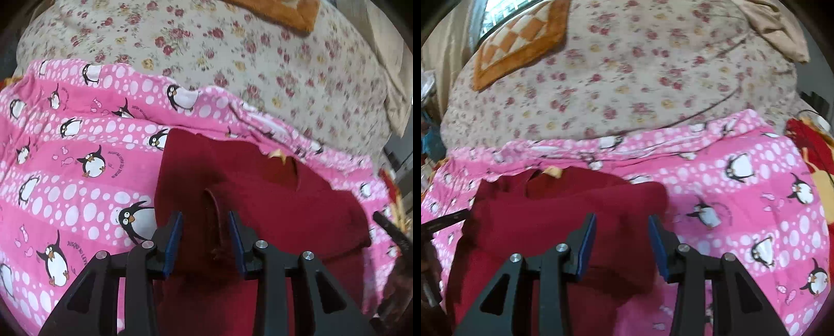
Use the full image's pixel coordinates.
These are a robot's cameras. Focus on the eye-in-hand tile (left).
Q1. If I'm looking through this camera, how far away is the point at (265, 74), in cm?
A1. 26.3cm

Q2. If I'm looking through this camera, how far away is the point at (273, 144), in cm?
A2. 29.0cm

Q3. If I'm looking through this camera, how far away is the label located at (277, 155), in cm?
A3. 26.2cm

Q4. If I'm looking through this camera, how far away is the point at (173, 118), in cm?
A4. 24.9cm

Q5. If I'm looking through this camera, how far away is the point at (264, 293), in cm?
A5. 4.8cm

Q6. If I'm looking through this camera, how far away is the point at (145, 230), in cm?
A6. 14.4cm

